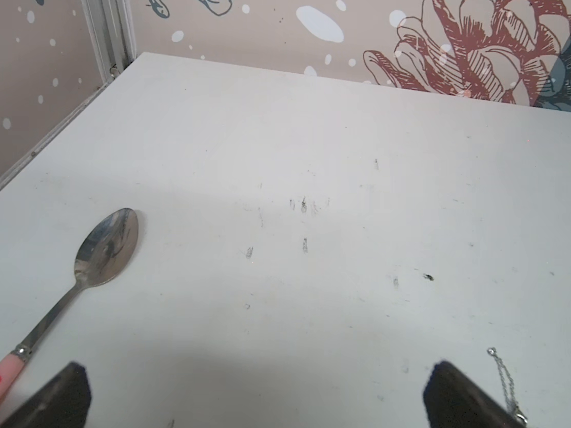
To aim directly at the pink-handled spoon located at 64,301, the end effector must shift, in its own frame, down.
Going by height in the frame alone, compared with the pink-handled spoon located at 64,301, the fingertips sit lower.
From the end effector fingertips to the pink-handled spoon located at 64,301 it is 15.7 centimeters.
